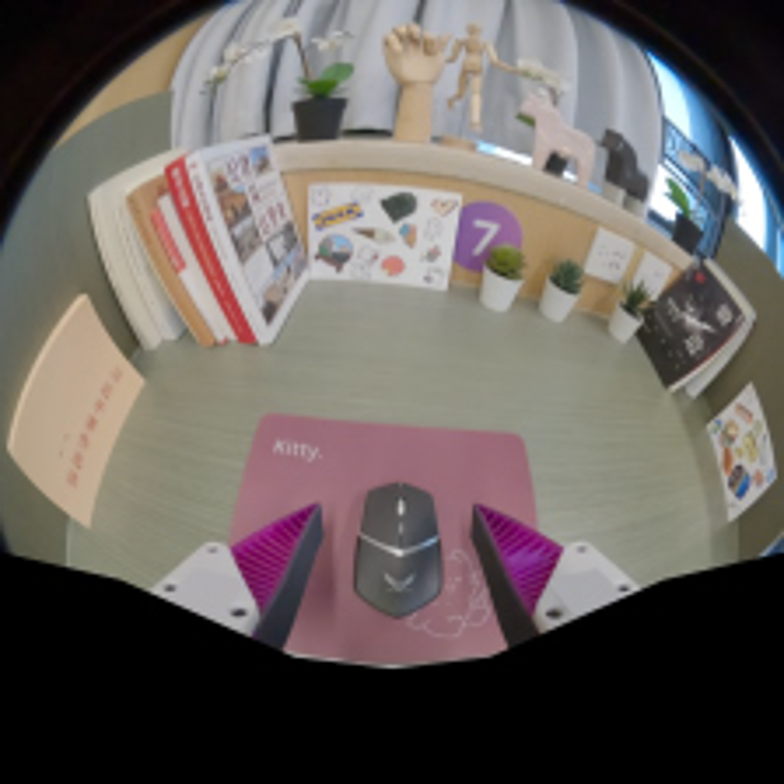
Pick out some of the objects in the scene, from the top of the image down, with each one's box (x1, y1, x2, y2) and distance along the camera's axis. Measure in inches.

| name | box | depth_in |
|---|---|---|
| book | [168, 136, 308, 343] | 10.0 |
| sticker sheet | [308, 182, 462, 290] | 15.7 |
| book | [150, 192, 238, 343] | 8.4 |
| purple round sticker | [455, 203, 522, 273] | 15.1 |
| small potted succulent | [480, 245, 525, 312] | 15.4 |
| small potted succulent | [539, 259, 584, 322] | 15.5 |
| small potted succulent | [609, 284, 651, 343] | 15.4 |
| pink mouse pad | [231, 416, 536, 665] | 10.2 |
| black computer mouse | [354, 483, 441, 616] | 7.1 |

